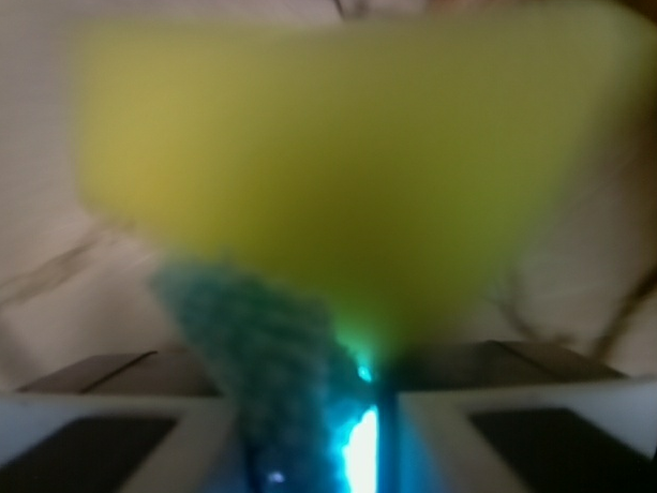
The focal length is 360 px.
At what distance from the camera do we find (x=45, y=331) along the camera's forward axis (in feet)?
0.25

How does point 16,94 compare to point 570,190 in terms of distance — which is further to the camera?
point 570,190

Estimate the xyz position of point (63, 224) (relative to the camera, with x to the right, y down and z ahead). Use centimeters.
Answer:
(-6.1, -0.5, 7.5)

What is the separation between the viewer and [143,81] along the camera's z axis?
0.255ft

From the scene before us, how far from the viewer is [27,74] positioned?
0.234ft

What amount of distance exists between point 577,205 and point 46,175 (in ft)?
0.43

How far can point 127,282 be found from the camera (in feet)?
0.26

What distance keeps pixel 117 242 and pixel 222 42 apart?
0.05 m

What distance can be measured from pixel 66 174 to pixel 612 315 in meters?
0.14

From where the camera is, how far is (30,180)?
7.3 cm

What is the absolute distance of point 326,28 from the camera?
8.4 centimetres

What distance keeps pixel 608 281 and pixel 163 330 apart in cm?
11.6

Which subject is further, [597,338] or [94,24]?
[597,338]

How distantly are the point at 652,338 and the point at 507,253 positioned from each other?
0.161 ft

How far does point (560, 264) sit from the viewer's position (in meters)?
0.09

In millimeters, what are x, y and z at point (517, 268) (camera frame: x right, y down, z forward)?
(49, 6, 92)

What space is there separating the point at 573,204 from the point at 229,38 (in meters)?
0.10

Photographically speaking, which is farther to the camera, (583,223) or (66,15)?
(583,223)

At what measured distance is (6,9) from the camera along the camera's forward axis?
0.226ft

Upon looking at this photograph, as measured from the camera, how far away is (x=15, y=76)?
0.07m

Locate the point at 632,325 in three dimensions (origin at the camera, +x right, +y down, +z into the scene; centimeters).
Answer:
(8.5, 2.2, 9.4)
